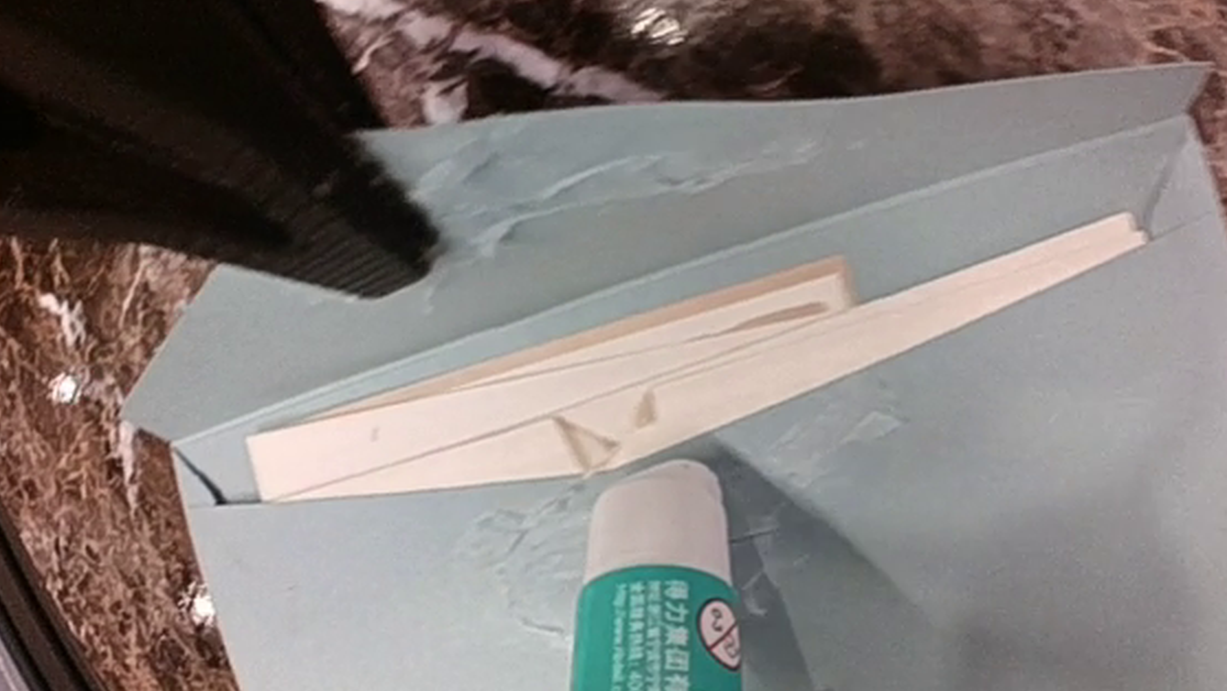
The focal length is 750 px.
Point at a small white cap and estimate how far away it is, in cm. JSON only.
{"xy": [662, 516], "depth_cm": 10.3}
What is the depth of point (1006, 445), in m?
0.107
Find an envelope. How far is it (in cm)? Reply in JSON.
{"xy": [1010, 573], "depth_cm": 10.8}
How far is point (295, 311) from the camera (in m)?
0.120
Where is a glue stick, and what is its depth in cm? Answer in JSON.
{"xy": [658, 687], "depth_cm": 8.3}
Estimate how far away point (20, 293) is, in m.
0.177
